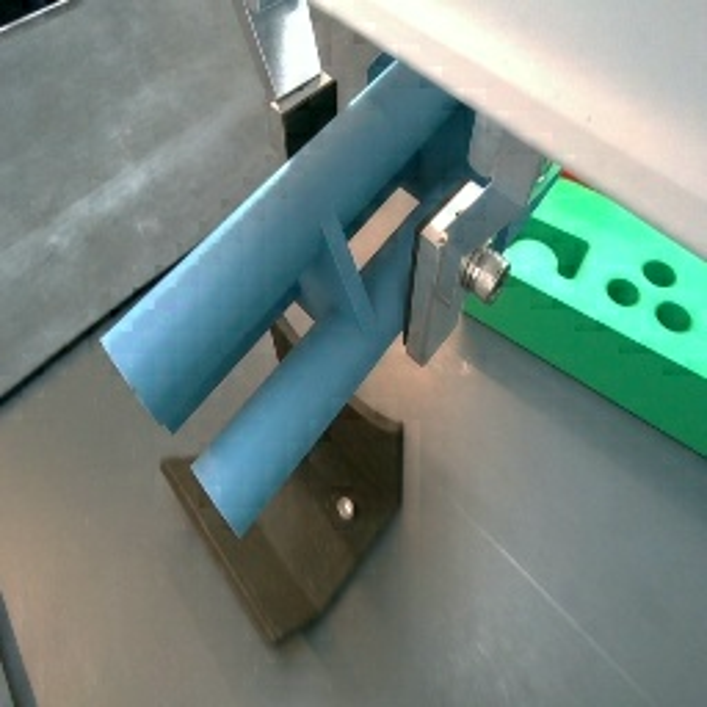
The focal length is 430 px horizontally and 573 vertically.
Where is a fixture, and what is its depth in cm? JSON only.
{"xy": [299, 531], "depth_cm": 28.1}
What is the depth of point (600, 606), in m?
0.250
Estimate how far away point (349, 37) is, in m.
0.532
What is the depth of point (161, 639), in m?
0.264
